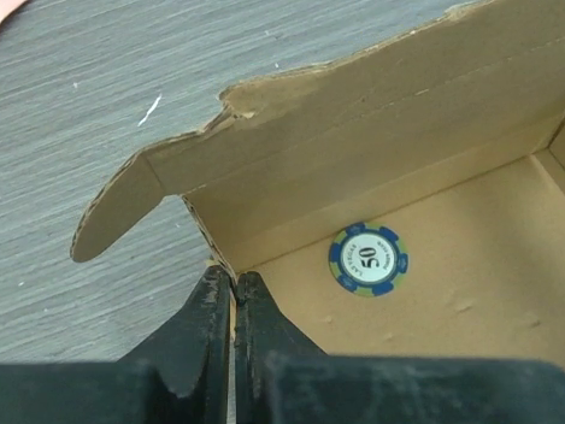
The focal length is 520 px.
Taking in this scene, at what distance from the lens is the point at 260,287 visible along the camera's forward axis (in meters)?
0.130

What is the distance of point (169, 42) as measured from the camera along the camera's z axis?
1.109 feet

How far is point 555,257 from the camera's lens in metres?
0.273

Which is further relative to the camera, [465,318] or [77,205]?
[77,205]

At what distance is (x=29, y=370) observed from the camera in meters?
0.033

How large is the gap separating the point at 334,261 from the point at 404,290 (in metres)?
0.038

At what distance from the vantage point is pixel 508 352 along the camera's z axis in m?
0.256

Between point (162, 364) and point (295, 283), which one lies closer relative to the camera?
point (162, 364)

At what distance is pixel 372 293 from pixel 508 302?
0.066 m

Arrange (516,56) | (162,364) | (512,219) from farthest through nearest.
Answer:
(512,219) → (516,56) → (162,364)

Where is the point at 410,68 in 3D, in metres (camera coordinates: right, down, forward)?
(0.031, -0.036, 0.132)

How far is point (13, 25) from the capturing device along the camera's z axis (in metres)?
0.349

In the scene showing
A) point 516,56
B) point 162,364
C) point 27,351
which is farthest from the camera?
point 27,351

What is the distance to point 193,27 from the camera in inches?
13.50

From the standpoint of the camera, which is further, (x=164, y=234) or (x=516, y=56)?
(x=164, y=234)

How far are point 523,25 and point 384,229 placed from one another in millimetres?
156

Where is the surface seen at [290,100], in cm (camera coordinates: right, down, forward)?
(0.2, -2.7, 12.6)

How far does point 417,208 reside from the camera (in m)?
0.284

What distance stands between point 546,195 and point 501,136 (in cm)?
5.9

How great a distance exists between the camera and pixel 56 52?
13.31 inches

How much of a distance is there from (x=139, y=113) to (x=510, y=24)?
23.7cm

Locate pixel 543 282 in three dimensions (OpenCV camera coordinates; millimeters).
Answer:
(129, 35, 269)

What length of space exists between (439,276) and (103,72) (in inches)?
9.39
